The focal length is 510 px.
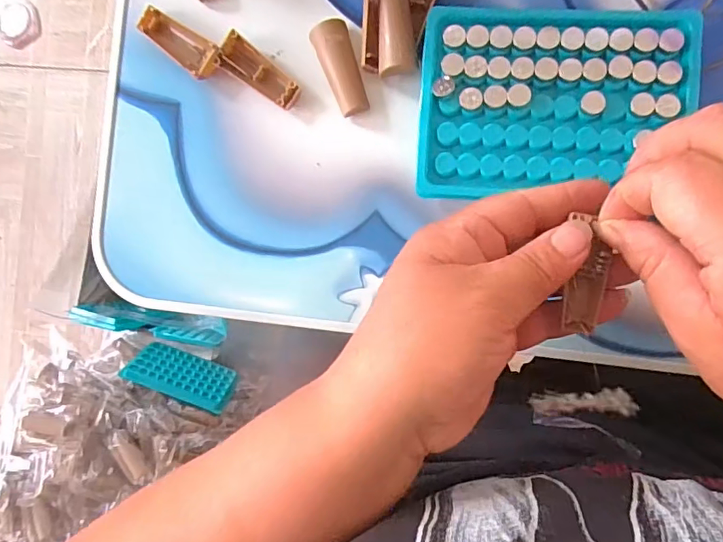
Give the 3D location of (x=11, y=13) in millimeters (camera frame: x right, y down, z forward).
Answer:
(-617, -453, 895)

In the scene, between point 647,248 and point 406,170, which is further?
point 406,170

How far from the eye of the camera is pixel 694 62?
0.25 meters

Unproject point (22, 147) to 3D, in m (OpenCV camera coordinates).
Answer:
(-0.586, -0.214, 0.877)

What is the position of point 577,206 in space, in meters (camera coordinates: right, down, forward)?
(0.092, -0.027, 0.216)

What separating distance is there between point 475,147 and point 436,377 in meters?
0.14

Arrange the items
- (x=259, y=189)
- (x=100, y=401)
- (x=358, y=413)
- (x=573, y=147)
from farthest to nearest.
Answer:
(x=100, y=401)
(x=259, y=189)
(x=573, y=147)
(x=358, y=413)

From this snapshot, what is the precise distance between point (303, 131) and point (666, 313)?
0.20 meters

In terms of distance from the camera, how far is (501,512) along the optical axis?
0.603ft

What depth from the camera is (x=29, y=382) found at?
0.58m

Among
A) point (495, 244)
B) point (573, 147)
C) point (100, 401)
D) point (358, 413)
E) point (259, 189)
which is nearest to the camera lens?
point (358, 413)

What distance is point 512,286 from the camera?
186 millimetres

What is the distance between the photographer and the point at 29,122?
88.1cm

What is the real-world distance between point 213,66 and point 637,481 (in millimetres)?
292

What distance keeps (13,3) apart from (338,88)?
3.098ft

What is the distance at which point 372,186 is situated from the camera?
0.28 meters

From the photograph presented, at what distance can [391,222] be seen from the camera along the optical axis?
10.99 inches

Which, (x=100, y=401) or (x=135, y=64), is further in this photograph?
(x=100, y=401)

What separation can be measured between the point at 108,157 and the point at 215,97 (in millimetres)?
72

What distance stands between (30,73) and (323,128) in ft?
2.83

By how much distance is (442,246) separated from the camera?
7.80 inches

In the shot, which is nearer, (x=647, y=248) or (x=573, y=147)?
(x=647, y=248)

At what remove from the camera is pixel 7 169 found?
88.9 centimetres
